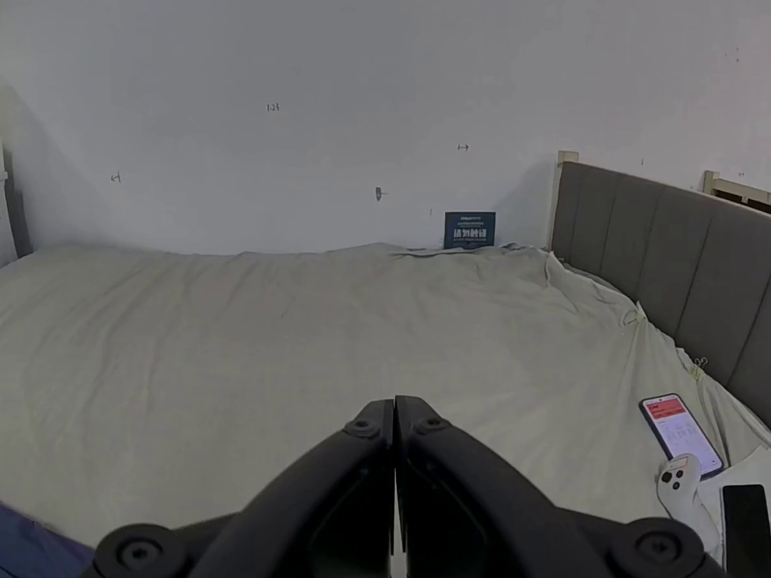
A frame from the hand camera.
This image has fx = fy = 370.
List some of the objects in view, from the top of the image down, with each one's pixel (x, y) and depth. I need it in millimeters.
dark blue sign: [462, 230]; 1230 mm
white smartphone: [679, 433]; 377 mm

